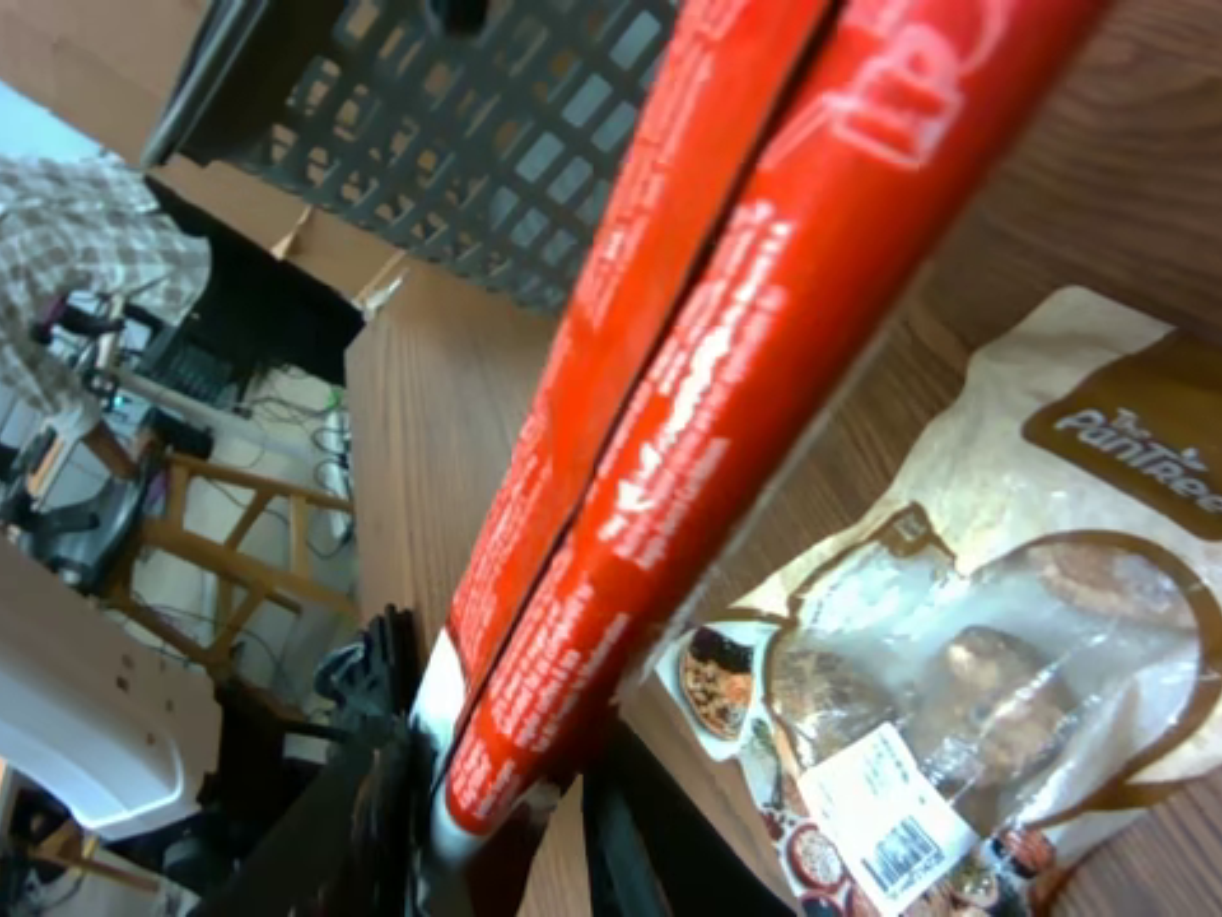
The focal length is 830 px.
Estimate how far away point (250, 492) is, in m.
2.809
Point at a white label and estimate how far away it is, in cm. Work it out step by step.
Position in the image: (887, 818)
Edge pixels: (840, 851), (928, 785)
Size in pixels = sqrt((928 - 840)**2 + (851 - 785)**2) = 110 px
Physical size ~ 3.5 cm
Depth = focal length * physical size / size in pixels = 830 * 3.5 / 110 = 26.4 cm
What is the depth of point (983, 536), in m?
0.278
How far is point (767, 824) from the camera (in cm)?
28.6
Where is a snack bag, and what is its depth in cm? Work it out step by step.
Position in the image: (1039, 640)
Edge pixels: (920, 438), (1165, 795)
Size in pixels = sqrt((1165 - 920)**2 + (795 - 438)**2) = 433 px
Physical size ~ 13.6 cm
Depth = focal length * physical size / size in pixels = 830 * 13.6 / 433 = 26.1 cm
